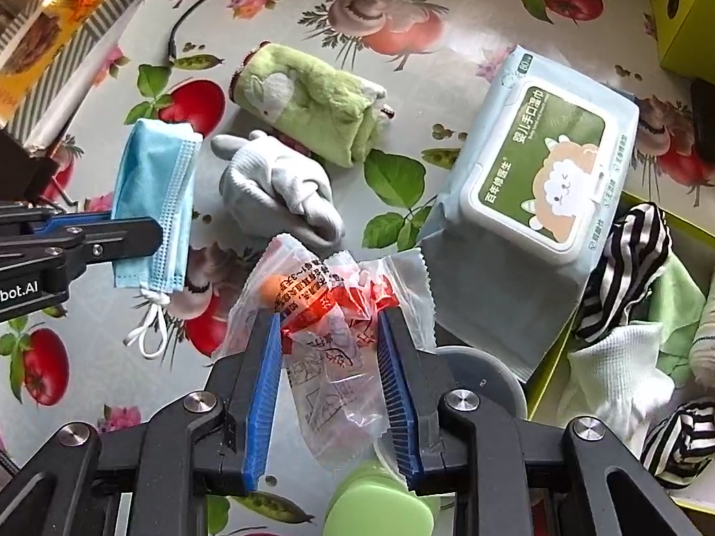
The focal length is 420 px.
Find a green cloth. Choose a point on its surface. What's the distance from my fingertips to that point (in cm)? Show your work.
Where the fingertips would meet: at (329, 327), depth ≈ 12.9 cm
Green cloth: at (328, 109), depth ≈ 26.3 cm
Forward = object depth - fingertip depth = 26.3 - 12.9 = 13.4 cm
Right of the fingertips ≈ 0.0 cm
Down from the fingertips ≈ -10.1 cm
Total distance = sqrt(forward^2 + right^2 + down^2) = sqrt(13.4^2 + 0.0^2 + (-10.1)^2) = 16.8 cm
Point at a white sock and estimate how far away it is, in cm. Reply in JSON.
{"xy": [617, 384], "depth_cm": 16.1}
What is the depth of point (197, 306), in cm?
27.4
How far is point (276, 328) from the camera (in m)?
0.113
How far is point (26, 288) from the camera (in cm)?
11.5
